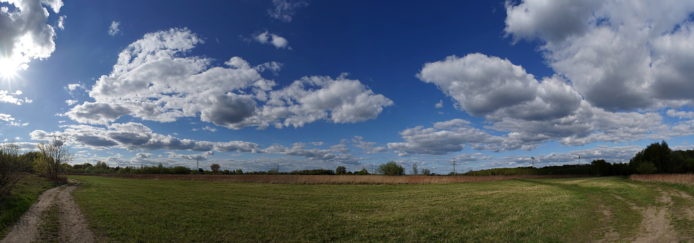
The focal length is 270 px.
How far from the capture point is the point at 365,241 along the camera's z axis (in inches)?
325

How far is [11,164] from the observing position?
18.1 m

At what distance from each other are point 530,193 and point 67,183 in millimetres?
53904

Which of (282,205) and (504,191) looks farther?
(504,191)

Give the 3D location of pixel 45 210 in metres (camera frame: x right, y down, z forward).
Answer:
(-15.80, 4.72, 13.76)

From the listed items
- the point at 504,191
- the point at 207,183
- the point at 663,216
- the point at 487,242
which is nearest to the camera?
the point at 487,242

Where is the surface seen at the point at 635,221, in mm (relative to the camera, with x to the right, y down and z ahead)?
(11081, 3897, 10396)

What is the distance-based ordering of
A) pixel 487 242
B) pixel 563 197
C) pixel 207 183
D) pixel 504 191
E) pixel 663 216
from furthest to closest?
pixel 207 183 → pixel 504 191 → pixel 563 197 → pixel 663 216 → pixel 487 242

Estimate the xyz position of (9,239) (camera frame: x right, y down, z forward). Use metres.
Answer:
(-11.57, 4.07, 8.99)

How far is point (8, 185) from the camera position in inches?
677

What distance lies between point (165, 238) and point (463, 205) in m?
13.6

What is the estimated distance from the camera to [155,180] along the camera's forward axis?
172 ft

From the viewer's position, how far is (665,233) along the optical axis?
8.70 m

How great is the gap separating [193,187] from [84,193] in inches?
333

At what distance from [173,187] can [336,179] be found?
19491 mm

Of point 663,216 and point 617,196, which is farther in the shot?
point 617,196

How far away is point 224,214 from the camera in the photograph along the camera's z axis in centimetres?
1202

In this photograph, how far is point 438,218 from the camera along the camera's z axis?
436 inches

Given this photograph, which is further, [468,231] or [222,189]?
[222,189]

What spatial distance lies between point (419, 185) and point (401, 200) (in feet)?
56.8

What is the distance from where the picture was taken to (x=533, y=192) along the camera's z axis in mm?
20635

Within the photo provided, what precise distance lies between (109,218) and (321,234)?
31.7 ft

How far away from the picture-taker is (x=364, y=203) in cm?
1599
